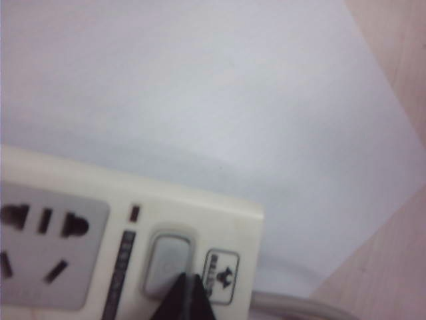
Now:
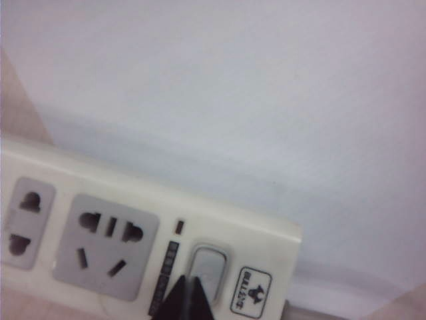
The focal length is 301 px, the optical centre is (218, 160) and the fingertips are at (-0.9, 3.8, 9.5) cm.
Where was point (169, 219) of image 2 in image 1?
[121, 205]
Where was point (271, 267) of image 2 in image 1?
[238, 246]
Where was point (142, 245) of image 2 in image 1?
[88, 239]
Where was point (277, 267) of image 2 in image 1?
[244, 246]
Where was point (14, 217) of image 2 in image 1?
out of view
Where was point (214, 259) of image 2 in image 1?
[177, 246]
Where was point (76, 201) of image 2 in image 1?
out of view
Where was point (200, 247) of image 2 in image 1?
[160, 234]
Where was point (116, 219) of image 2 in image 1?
[51, 211]
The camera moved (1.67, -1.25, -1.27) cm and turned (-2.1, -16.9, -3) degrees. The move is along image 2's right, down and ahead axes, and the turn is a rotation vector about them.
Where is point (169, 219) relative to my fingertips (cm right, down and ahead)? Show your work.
In image 1: (121, 205)
Lens distortion: small
Without the rotation = (121, 205) rotated by (2.1, 16.9, 3) degrees = (211, 189)
Shift in x = 211 - 169 = 42 px
Pixels from centre = 211 - 218 = -7 px
Depth = (focal length * move right - pixels from centre * move ahead) / shift = (301 * 1.67 - (-7) * (-1.27)) / 42 = (502.67 - 8.89) / 42 = 493.78 / 42 = 11.8 cm
Right of the camera = (x - centre x) * depth / focal length = (169 - 218) * 11.8 / 301 = -1.9 cm
Down from the camera = (y - centre y) * depth / focal length = (219 - 160) * 11.8 / 301 = 2.3 cm
Offset = (right, down, depth) - fingertips = (-1.9, 2.3, 11.8) - (-0.9, 3.8, 9.5) = (-1.0, -1.5, 2.3) cm
Between the fingers? no
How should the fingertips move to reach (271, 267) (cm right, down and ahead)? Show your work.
In image 1: (238, 246)
Lens distortion: small
Without the rotation = (238, 246) rotated by (2.1, 16.9, 3) degrees = (326, 243)
Shift in x = 326 - 271 = 55 px
Pixels from centre = 326 - 218 = 108 px
Depth = (focal length * move right - pixels from centre * move ahead) / shift = (301 * 1.67 - 108 * (-1.27)) / 55 = (502.67 - (-137.16)) / 55 = 639.83 / 55 = 11.6 cm
Right of the camera = (x - centre x) * depth / focal length = (271 - 218) * 11.6 / 301 = 2.0 cm
Down from the camera = (y - centre y) * depth / focal length = (267 - 160) * 11.6 / 301 = 4.1 cm
Offset = (right, down, depth) - fingertips = (2.0, 4.1, 11.6) - (-0.9, 3.8, 9.5) = (2.9, 0.3, 2.1) cm
Between the fingers? no
